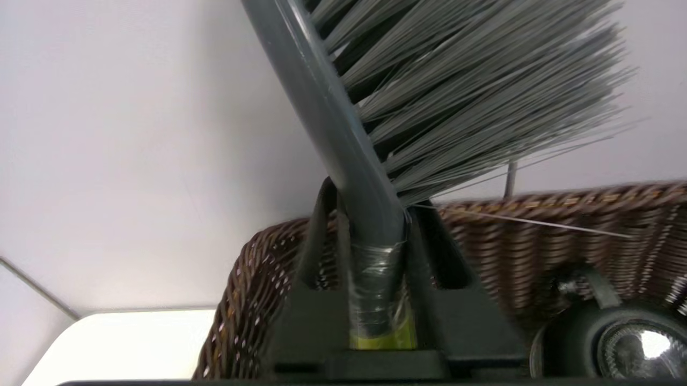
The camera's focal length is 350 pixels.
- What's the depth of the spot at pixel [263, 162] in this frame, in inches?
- 8.3 in
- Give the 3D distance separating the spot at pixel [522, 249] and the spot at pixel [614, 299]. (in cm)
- 5.0 cm
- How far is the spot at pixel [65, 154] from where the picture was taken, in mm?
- 219 mm
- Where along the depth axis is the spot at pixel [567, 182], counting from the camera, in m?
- 0.200 m
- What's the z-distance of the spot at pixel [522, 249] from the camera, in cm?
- 21.0 cm
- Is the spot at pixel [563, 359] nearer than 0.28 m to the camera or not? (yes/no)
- Yes
